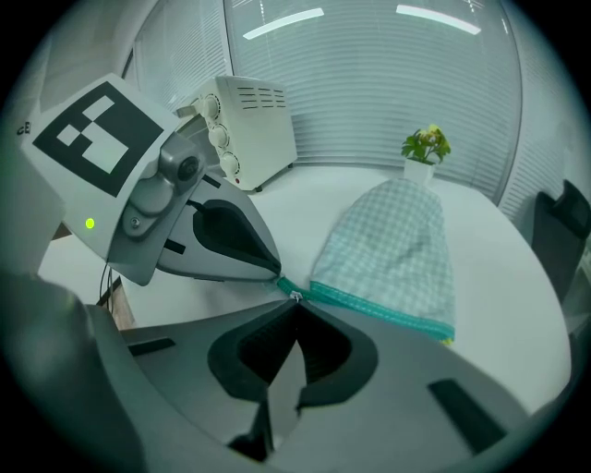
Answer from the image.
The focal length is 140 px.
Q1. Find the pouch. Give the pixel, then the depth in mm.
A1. (398, 245), 140 millimeters

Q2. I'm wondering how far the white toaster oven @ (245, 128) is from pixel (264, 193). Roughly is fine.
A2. Around 151 millimeters.

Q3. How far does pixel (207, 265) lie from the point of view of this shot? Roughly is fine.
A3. Around 84 millimeters.

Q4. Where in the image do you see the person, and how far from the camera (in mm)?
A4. Not in view.

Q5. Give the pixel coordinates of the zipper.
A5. (383, 309)

